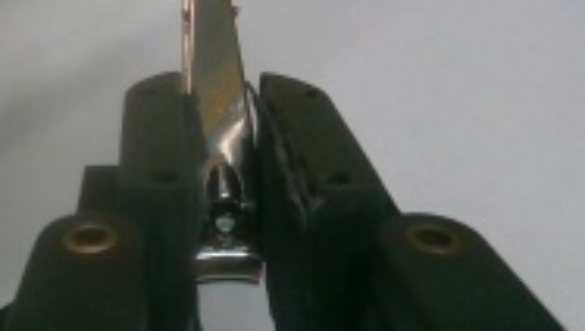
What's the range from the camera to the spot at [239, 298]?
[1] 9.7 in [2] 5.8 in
2
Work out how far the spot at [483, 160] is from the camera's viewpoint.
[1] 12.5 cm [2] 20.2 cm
2
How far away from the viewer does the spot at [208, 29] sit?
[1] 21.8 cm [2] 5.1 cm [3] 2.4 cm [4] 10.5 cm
4
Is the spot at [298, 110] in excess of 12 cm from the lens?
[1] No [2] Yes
1
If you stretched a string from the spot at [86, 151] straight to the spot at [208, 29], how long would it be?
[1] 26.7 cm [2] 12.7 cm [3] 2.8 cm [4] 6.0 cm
4
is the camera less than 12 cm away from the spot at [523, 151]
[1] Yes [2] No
2
